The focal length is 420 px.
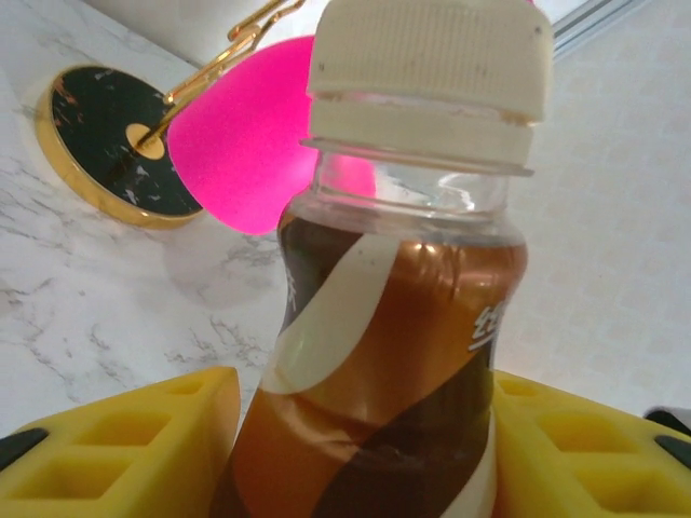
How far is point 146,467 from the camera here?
58 millimetres

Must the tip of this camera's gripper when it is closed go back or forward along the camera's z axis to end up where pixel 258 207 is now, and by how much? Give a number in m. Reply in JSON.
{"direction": "forward", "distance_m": 0.120}

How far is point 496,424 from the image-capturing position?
0.073 m

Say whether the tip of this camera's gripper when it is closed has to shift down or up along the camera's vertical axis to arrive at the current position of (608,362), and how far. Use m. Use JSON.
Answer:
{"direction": "down", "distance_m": 0.116}

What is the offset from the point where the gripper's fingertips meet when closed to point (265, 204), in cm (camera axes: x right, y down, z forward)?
(-4.1, -5.6, 11.9)

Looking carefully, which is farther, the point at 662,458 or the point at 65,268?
the point at 65,268

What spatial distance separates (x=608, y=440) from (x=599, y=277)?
62.3 cm

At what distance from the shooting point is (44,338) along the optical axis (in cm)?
25.9

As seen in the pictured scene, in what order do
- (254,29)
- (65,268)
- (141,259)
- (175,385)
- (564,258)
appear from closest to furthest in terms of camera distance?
1. (175,385)
2. (254,29)
3. (65,268)
4. (141,259)
5. (564,258)

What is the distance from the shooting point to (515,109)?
6.2 centimetres

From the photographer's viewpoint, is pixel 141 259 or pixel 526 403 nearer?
pixel 526 403

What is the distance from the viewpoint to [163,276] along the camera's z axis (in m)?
0.349

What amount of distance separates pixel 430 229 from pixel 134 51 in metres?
0.493

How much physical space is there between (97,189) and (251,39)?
160mm

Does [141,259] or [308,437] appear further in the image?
[141,259]

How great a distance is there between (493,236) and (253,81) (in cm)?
16.8

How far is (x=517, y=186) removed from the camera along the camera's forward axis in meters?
0.685

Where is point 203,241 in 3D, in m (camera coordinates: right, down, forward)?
(-0.134, -0.015, 0.402)

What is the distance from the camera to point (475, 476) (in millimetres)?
67

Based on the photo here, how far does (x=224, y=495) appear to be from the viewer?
74 mm

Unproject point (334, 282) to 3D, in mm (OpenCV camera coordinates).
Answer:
(-1, 4, 63)

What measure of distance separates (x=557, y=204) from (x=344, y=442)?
0.678m

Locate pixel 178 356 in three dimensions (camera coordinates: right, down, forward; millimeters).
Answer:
(-129, 77, 328)

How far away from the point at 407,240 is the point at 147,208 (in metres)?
0.330

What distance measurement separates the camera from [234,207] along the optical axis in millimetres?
212

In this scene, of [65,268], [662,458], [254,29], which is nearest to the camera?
[662,458]

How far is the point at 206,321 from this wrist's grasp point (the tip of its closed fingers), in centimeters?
29.6
